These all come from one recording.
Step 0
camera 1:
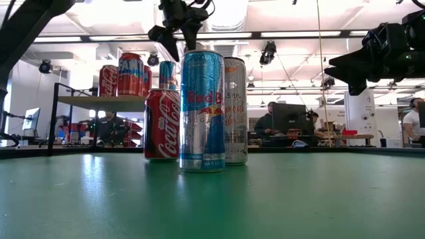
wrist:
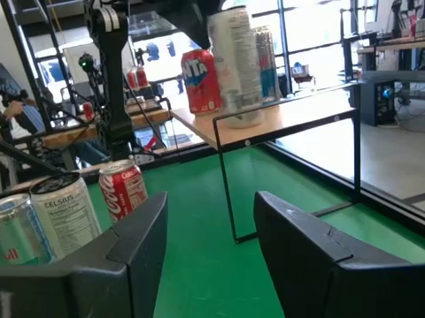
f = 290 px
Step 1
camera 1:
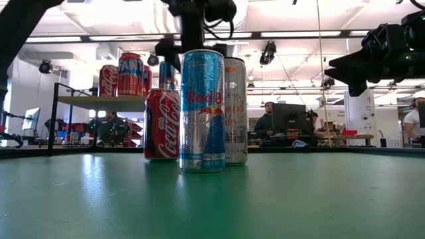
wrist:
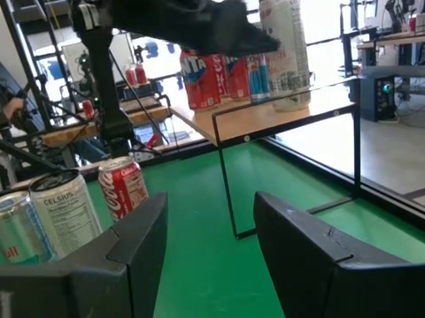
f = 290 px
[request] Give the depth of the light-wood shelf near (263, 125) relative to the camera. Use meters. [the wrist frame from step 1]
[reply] 0.39 m
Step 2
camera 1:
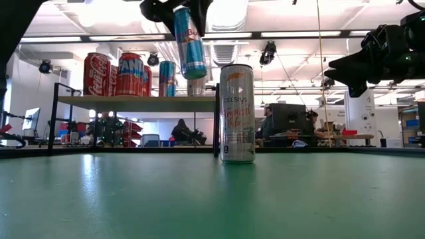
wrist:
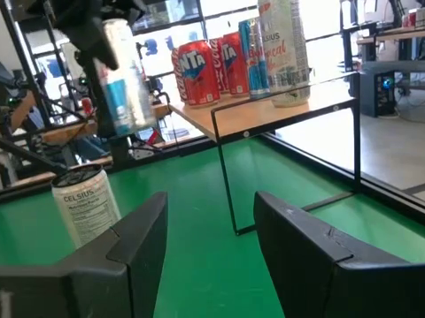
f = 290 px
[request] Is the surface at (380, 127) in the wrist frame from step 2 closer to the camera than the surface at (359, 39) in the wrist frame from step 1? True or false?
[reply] true
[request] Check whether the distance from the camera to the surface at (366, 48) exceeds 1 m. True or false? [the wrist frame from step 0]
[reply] true
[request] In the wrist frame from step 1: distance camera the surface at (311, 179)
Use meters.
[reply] 0.56 m
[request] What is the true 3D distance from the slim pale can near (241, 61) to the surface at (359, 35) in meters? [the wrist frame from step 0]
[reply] 3.81 m
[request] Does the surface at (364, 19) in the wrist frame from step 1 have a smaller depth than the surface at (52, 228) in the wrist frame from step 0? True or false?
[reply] false
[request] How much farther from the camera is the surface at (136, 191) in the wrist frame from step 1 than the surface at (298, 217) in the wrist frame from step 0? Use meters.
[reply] 0.36 m
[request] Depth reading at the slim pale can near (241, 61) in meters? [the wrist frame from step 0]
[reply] 0.41 m
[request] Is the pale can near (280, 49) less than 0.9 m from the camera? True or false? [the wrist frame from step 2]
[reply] true
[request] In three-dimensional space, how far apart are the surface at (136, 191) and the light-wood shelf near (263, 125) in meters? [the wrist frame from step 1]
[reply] 0.21 m
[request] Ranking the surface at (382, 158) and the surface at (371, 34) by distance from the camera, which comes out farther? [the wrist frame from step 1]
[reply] the surface at (371, 34)
